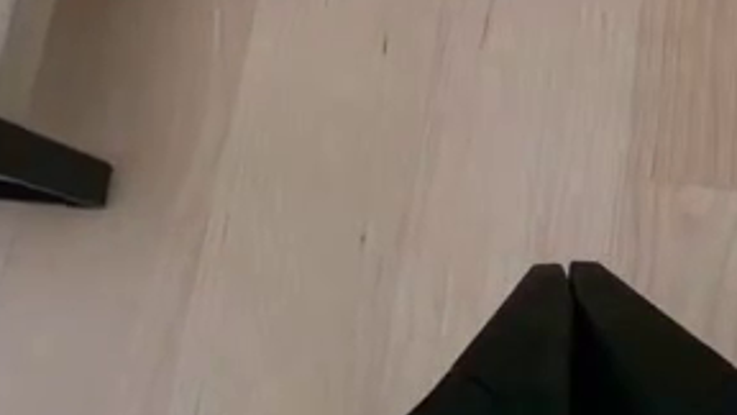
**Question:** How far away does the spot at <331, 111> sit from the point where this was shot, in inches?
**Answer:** 8.0 in from the camera.

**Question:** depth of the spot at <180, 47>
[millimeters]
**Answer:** Roughly 214 mm from the viewpoint.

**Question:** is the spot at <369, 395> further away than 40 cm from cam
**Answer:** Nope

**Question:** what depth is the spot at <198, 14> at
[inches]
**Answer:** It's 8.4 in away.

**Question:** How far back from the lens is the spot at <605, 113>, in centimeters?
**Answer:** Estimated at 18.9 cm.

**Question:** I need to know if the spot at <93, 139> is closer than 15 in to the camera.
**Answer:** Yep

